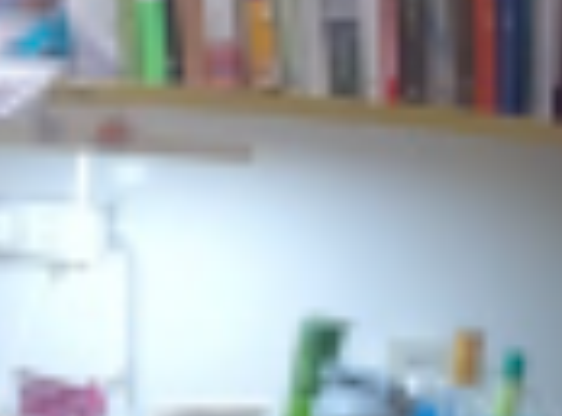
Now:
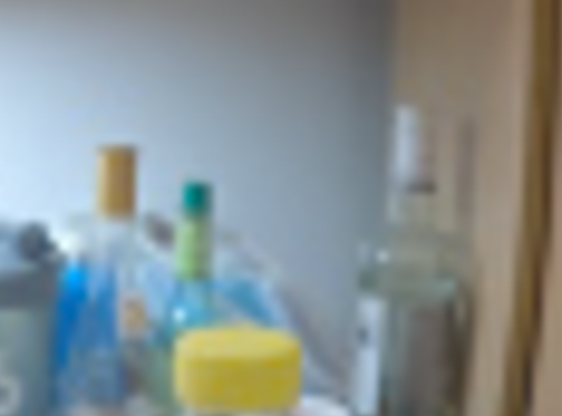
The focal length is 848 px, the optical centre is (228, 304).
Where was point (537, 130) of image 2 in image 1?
out of view
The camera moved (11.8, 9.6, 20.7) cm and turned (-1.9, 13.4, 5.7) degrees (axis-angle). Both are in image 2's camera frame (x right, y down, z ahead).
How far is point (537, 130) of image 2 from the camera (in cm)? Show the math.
Match in image 1: out of view, so can't triangulate
Estimated depth ≈ 53.7 cm
